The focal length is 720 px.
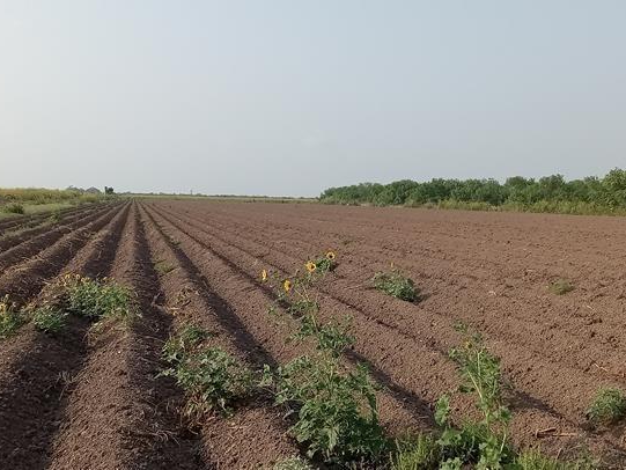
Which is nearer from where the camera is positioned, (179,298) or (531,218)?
(179,298)

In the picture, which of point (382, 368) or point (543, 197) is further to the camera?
point (543, 197)

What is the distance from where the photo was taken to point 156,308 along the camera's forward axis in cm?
908

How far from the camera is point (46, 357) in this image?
6.40 metres

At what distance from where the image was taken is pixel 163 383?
572 centimetres

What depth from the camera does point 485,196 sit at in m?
68.3

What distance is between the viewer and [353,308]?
9.13m

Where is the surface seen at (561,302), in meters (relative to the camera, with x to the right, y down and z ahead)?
(2.96, 0.81, 8.59)

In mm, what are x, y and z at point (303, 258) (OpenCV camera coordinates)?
(-196, 498, 15014)

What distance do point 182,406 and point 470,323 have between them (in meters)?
3.75

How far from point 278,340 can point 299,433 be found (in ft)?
10.4

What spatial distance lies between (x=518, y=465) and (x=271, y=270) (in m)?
9.28

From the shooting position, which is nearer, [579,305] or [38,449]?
[38,449]

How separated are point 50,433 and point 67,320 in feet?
11.3

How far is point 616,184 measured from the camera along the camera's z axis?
4458 cm

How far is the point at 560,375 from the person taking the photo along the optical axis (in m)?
5.75

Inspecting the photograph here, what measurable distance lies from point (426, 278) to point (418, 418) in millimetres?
6478

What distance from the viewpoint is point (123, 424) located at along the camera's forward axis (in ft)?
15.1

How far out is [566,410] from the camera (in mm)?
5168

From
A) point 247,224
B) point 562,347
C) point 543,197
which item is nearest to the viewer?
point 562,347

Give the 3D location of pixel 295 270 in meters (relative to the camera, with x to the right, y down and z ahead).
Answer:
(-0.32, 0.64, 13.08)

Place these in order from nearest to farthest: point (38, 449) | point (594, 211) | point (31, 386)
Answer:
point (38, 449), point (31, 386), point (594, 211)

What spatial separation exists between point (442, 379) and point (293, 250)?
1122 centimetres
